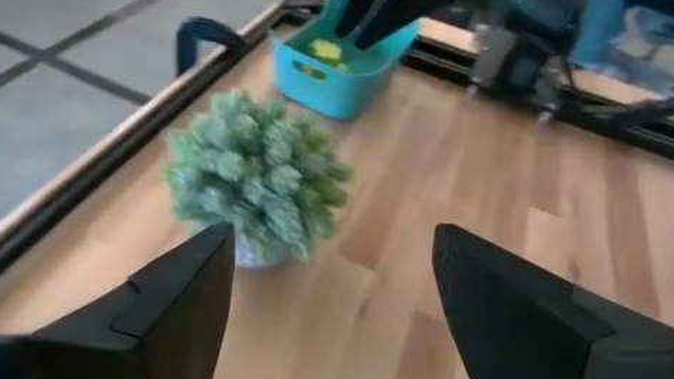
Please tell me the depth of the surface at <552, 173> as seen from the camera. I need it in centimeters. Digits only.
60.4
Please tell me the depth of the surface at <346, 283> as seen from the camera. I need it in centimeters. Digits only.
43.2
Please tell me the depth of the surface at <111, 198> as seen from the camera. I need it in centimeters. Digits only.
44.1
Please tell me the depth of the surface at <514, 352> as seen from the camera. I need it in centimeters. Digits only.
7.8
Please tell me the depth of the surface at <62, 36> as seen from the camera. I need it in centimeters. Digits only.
208.0
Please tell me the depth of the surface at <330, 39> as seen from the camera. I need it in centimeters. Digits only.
69.7
